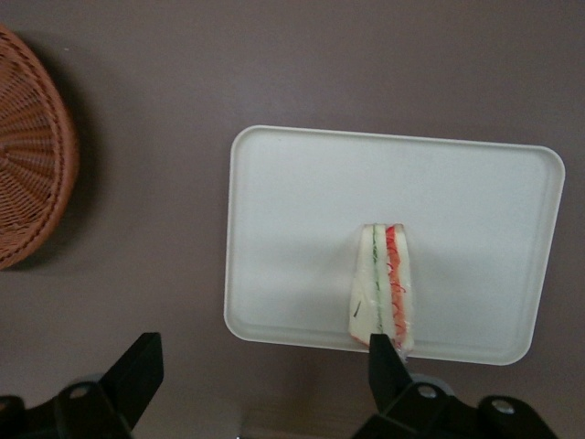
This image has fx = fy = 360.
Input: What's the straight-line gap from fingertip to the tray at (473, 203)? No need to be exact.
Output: 34 cm
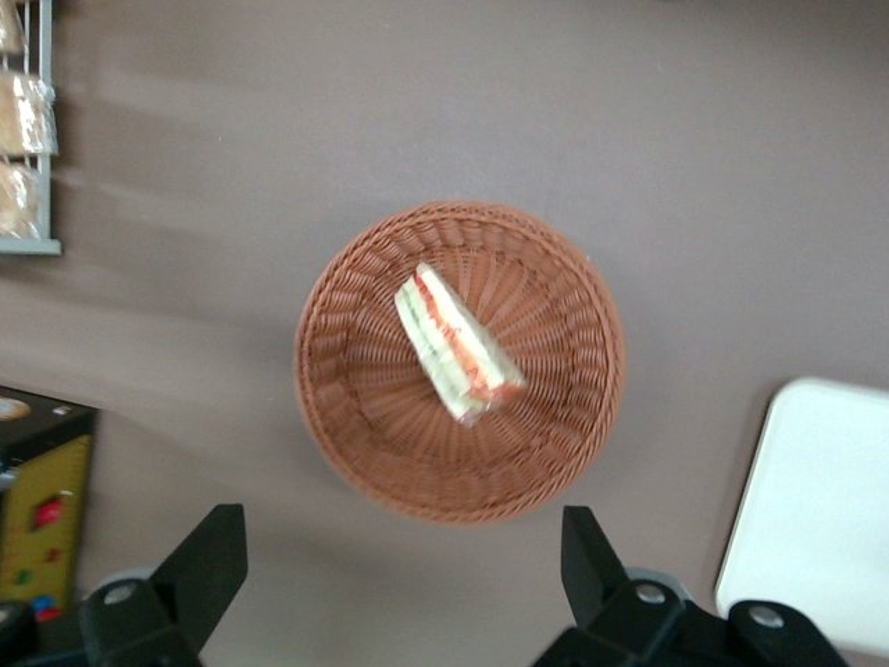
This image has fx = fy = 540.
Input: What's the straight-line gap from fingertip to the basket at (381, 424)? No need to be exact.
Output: 37 cm
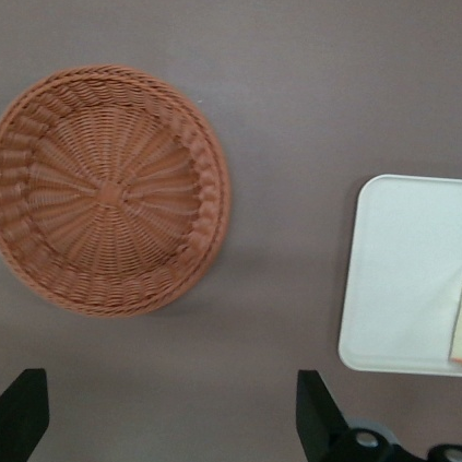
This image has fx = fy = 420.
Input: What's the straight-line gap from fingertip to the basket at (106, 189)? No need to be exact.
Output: 40 cm
